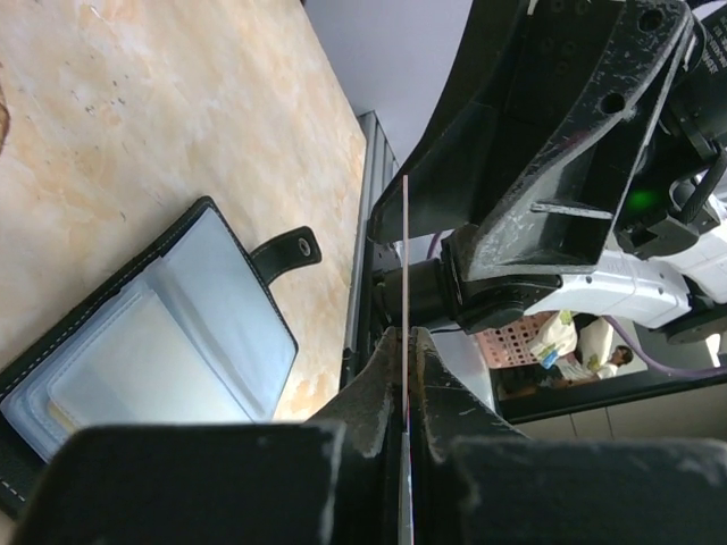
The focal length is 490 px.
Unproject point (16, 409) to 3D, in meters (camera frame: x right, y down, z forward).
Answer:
(-0.091, 0.036, 0.137)

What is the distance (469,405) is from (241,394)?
0.163 metres

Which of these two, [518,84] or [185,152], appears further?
[185,152]

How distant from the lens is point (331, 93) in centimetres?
51.0

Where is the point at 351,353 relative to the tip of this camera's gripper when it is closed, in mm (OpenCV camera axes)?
(-22, 42, 226)

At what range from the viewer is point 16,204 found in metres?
0.163

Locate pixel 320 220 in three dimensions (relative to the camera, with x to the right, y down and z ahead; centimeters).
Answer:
(-3.3, -4.1, 39.6)

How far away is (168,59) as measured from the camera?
259 millimetres

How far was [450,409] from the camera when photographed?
82 mm

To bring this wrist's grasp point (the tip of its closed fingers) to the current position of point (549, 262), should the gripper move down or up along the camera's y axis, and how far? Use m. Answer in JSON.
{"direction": "up", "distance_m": 0.023}

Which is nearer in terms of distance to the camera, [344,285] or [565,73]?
[565,73]

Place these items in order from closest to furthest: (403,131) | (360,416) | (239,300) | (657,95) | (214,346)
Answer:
(360,416) → (657,95) → (214,346) → (239,300) → (403,131)

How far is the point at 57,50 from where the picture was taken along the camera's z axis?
0.638ft

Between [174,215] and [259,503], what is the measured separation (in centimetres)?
21.9

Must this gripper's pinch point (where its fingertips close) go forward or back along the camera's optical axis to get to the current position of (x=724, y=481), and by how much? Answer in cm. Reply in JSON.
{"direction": "back", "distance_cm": 12.0}

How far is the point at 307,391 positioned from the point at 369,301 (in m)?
0.134

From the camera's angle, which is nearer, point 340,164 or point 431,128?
point 431,128

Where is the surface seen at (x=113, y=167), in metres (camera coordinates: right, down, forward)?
(-0.100, -0.042, 0.205)

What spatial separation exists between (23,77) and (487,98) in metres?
0.165

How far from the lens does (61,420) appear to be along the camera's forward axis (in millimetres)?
146

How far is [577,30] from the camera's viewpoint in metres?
0.178

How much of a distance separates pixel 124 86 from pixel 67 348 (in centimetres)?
12.6

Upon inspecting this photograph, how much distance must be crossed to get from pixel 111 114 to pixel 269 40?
0.219 m

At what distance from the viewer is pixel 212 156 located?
0.274 metres

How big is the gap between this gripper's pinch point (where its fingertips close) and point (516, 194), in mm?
56

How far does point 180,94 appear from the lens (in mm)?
261

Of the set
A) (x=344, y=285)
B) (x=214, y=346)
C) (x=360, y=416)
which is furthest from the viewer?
(x=344, y=285)
